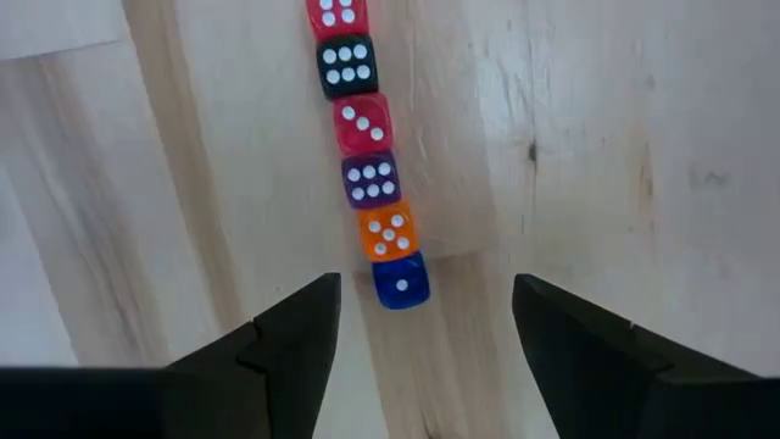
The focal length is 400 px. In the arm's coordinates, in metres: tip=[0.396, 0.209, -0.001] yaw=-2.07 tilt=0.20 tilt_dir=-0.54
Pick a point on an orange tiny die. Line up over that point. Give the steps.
Orange tiny die: pixel (388, 235)
Spot straight below the gripper: (432, 290)
Gap right in the image ≈ -0.012 m
Gap up in the image ≈ 0.016 m
Image right, in the arm's axes = (cos(yaw), sin(yaw)) = (cos(-2.07), sin(-2.07)) = (-0.479, -0.878)
Image up, in the arm's axes = (-sin(yaw), cos(yaw)) = (0.878, -0.479)
Move = gap right × image right + gap up × image up = -0.012 × (-0.479, -0.878) + 0.016 × (0.878, -0.479) = (0.020, 0.003) m
Goal = tip + move = (0.396, 0.209) + (0.020, 0.003) = (0.416, 0.212) m
Length of the move = √(0.020² + 0.003²) = 0.02022 m
Lined up before the move (within 0.02 m)? 0.02022 ≥ 0.02, so no
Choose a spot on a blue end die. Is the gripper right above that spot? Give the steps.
Blue end die: pixel (399, 274)
Spot straight below the gripper: (432, 290)
Gap right in the image ≈ -0.009 m
Gap up in the image ≈ 0.006 m
Image right, in the arm's axes = (cos(yaw), sin(yaw)) = (cos(-2.07), sin(-2.07)) = (-0.479, -0.878)
Image up, in the arm's axes = (-sin(yaw), cos(yaw)) = (0.878, -0.479)
Move = gap right × image right + gap up × image up = -0.009 × (-0.479, -0.878) + 0.006 × (0.878, -0.479) = (0.010, 0.005) m
Goal = tip + move = (0.396, 0.209) + (0.010, 0.005) = (0.406, 0.214) m
Length of the move = √(0.010² + 0.005²) = 0.011 m
Lined up (within 0.02 m)? 0.011 < 0.02, so yes
